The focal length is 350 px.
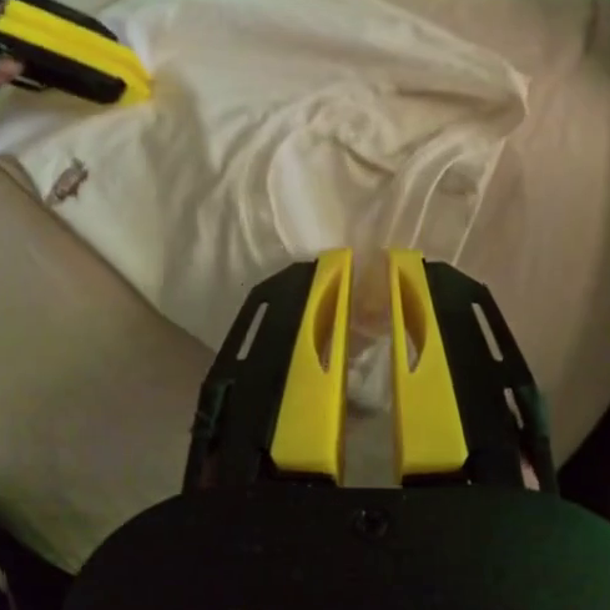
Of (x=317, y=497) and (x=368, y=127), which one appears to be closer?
(x=317, y=497)

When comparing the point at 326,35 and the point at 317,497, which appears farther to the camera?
the point at 326,35

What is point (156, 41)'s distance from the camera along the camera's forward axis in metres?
0.213

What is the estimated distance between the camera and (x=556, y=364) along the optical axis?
18.8cm

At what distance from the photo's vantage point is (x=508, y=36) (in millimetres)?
209

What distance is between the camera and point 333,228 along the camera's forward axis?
7.60 inches

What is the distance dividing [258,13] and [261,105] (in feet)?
0.309

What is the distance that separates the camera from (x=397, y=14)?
0.207m

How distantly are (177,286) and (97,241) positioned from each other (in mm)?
65

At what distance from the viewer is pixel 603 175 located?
0.195 meters

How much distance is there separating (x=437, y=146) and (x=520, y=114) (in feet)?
0.261

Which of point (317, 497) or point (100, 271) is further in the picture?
point (100, 271)

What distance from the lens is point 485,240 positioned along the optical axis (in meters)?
0.197

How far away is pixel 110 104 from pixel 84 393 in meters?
0.193

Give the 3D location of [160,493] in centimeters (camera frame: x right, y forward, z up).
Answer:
(-9.2, 19.5, -11.6)

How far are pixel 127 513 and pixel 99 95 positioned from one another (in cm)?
27.0

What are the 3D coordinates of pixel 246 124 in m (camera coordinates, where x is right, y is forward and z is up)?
(-0.040, 0.200, 0.111)

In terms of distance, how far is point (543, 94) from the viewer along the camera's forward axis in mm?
203

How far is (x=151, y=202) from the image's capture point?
0.202 m

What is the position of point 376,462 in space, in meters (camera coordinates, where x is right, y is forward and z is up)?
(0.038, 0.189, -0.091)

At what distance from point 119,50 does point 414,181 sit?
0.709 feet
